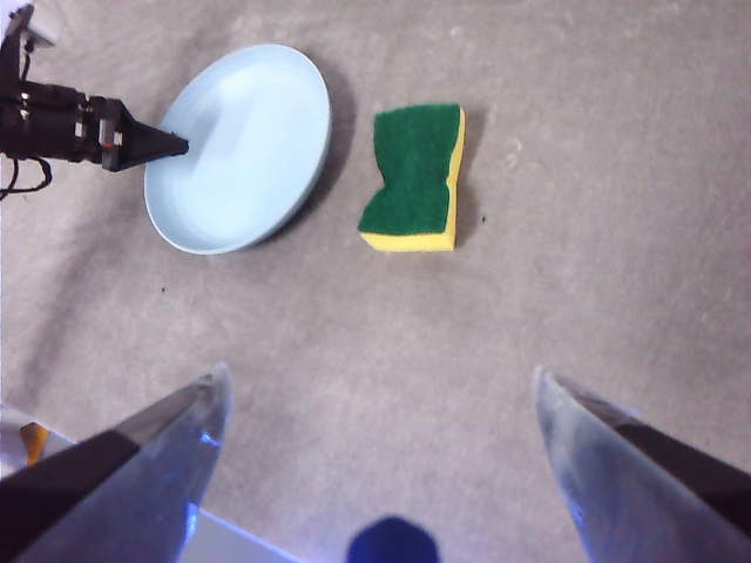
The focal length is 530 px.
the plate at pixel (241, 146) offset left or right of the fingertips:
Left by 0.130 m
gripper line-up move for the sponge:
Right by 0.021 m; up by 0.007 m
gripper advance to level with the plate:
0.380 m
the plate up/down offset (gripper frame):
Up by 0.011 m
